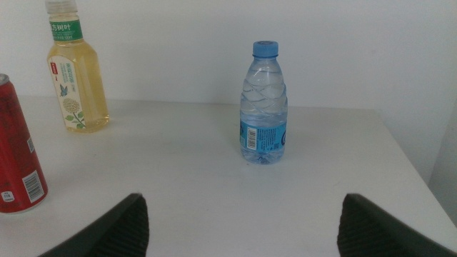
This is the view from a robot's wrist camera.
In the direction the gripper is pointing, how far off is the can? Round it. Spell it out.
Twenty-one centimetres.
left or right for the can
Left.
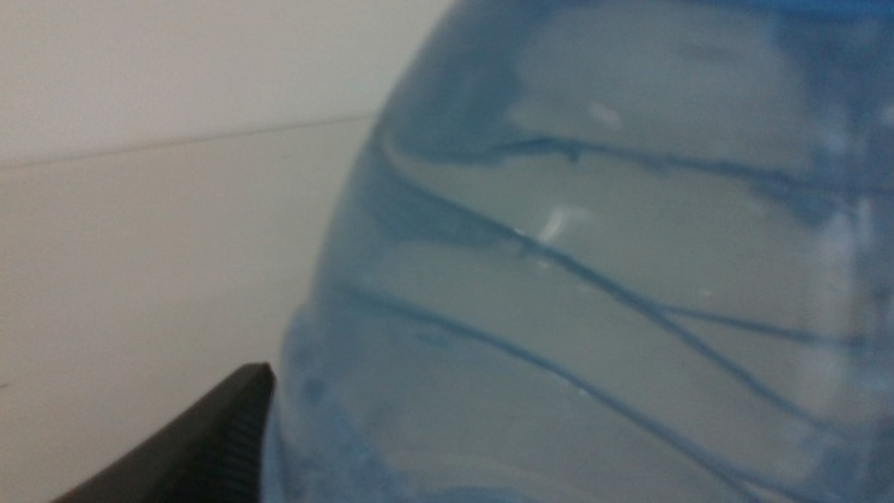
In the direction the gripper is pointing, how far off is the bottle located at (620,262)? Round it. Spell it out.
Fourteen centimetres.
left or right for the bottle located at (620,262)
Right.
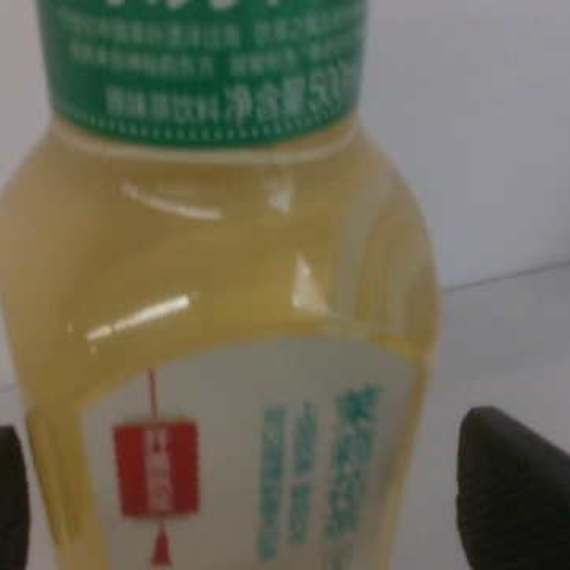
In the direction the gripper is pointing, how far off is the upright yellow-drink bottle located at (219,364)? Round it. Spell it out.
Sixteen centimetres.
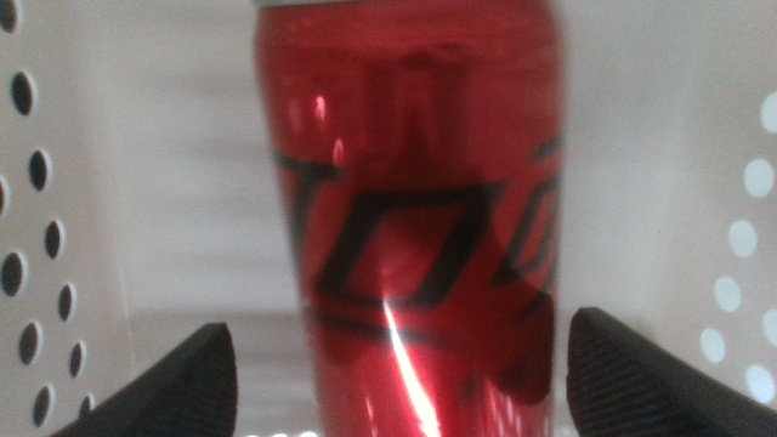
In the direction the gripper is pointing, how far off is the slim red can? Round it. Spell it out.
Four centimetres.
